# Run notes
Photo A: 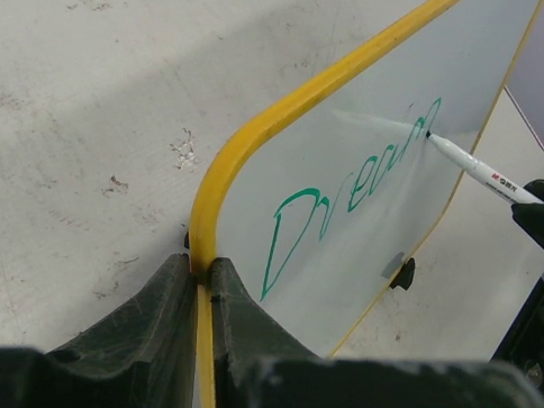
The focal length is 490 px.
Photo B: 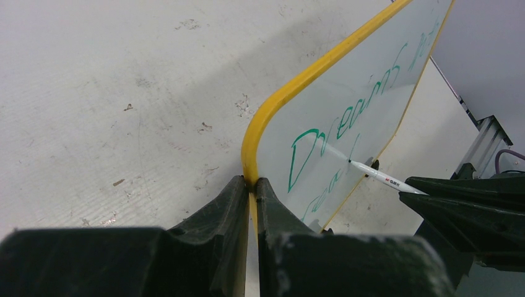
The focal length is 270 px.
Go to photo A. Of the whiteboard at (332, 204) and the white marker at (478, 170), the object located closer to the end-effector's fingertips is the whiteboard.
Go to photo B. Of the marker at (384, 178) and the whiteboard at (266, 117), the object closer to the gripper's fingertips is the whiteboard.
